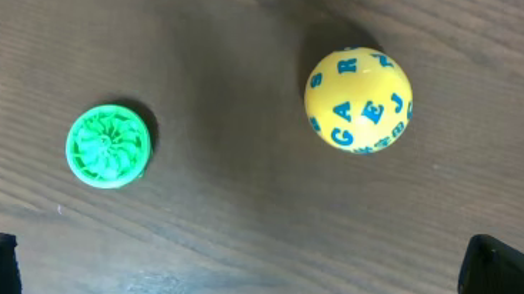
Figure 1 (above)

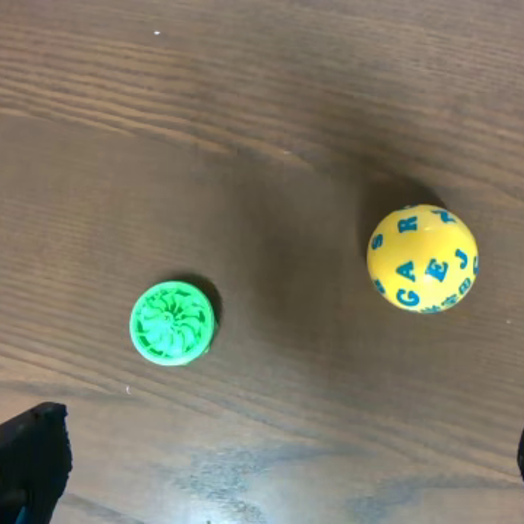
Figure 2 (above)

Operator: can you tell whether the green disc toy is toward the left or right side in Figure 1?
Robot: left
